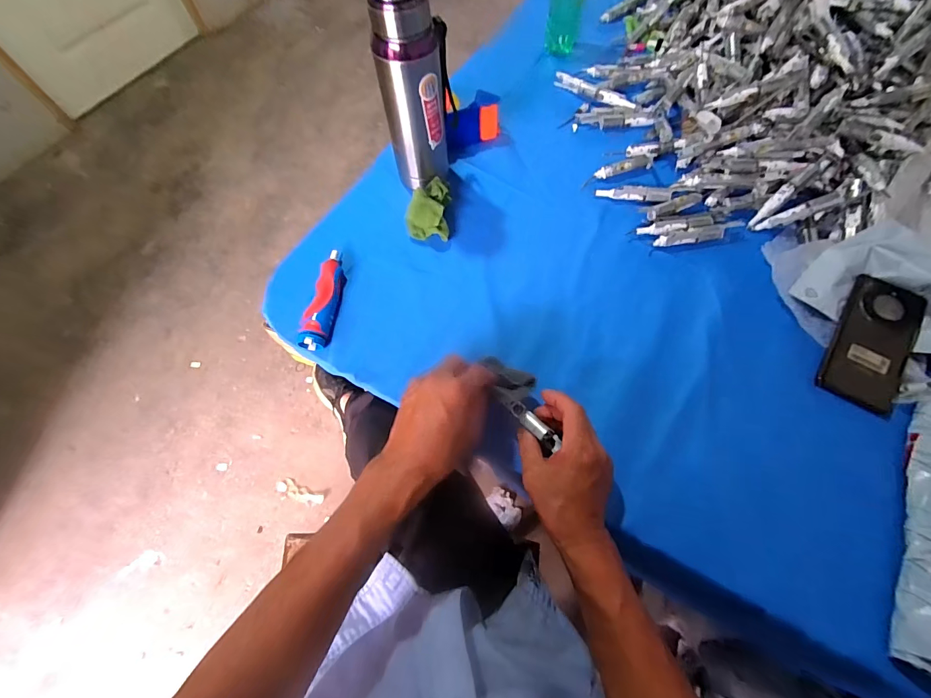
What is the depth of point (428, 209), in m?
0.555
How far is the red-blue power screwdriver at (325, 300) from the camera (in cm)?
52.6
